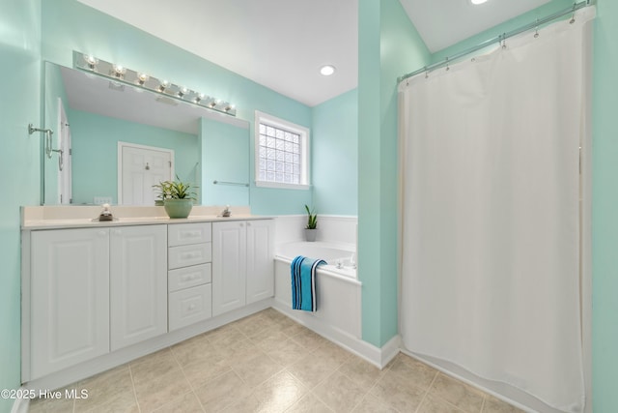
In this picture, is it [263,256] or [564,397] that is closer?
[564,397]

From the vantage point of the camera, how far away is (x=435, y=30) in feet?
5.98

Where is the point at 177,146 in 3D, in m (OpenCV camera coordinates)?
(-1.26, -0.57, 2.10)

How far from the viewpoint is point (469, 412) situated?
113 cm

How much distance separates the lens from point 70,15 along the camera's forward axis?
5.38 ft

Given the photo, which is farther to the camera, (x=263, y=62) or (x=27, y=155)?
(x=263, y=62)

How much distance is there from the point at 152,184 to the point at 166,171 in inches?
6.5

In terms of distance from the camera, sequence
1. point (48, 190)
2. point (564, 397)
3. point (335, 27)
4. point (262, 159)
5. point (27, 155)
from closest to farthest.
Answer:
point (564, 397), point (27, 155), point (48, 190), point (335, 27), point (262, 159)

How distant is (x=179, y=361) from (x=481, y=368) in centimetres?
190

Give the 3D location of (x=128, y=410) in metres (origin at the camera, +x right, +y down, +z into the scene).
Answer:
(-0.93, 1.05, 1.14)

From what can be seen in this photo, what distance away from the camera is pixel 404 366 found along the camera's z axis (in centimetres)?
148

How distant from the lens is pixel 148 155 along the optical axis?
194 cm

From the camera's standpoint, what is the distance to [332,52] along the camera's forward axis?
2.20 metres

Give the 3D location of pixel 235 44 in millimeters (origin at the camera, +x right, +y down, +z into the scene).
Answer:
(-700, -1537, 2086)

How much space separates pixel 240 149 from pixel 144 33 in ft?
4.12

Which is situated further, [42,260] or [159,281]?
[159,281]

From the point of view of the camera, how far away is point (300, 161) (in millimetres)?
3369

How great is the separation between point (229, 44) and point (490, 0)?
2101 millimetres

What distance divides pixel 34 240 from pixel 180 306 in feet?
2.98

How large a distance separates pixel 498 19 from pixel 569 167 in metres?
1.43

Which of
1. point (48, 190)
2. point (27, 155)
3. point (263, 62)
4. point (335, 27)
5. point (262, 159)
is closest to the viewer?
point (27, 155)

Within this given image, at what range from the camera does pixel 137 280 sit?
4.91ft

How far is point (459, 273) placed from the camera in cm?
134
